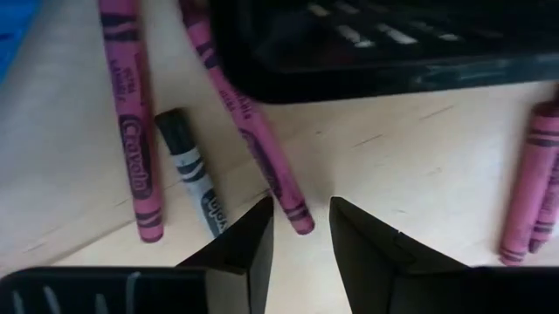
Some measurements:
Slicing the image top to bottom at a point between the magenta crayon at 125,49 and the pink crayon at 540,152, would the magenta crayon at 125,49 be in the right or left half? Left.
If someone said the camera shows the magenta crayon at 125,49 on the gripper's left, would you agree or disagree? Agree.
Suppose the image is mirrored so that its left and right trade places. Is the pink crayon at 540,152 then on the right or left side? Left.
